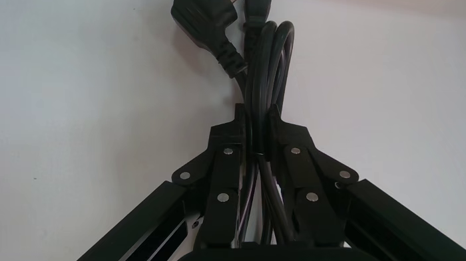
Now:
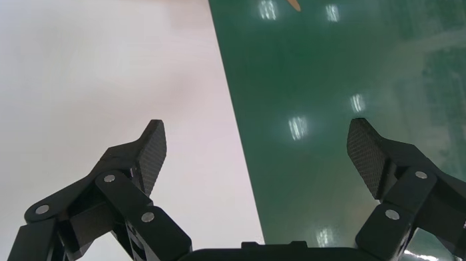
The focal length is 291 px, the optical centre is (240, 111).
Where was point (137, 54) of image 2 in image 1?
[422, 89]
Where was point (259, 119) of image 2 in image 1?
out of view
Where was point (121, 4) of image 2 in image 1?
[411, 22]
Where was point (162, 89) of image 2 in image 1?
[443, 139]
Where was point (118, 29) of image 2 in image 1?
[406, 55]
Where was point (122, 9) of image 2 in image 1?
[411, 29]
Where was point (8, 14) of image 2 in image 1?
[312, 33]
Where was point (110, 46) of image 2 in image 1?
[398, 76]
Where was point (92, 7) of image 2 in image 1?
[384, 25]
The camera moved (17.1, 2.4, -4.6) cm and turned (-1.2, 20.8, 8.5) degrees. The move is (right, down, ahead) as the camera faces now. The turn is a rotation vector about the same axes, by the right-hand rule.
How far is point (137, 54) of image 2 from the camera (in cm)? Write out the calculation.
Match in image 1: (422, 89)
Lens distortion: small
Without the rotation = (422, 89) rotated by (1.2, -20.8, -8.5) degrees = (294, 70)
Shift in x = 294 - 137 = 157 px
Pixels from centre = 294 - 240 = 54 px
Depth = (focal length * move right - pixels from centre * move ahead) / shift = (291 * 17.1 - 54 * (-4.6)) / 157 = (4976.1 - (-248.4)) / 157 = 5224.5 / 157 = 33.3 cm
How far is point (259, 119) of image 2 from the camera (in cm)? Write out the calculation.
Match in image 1: out of view, so can't triangulate
Depth by eye ≈ 45.9 cm
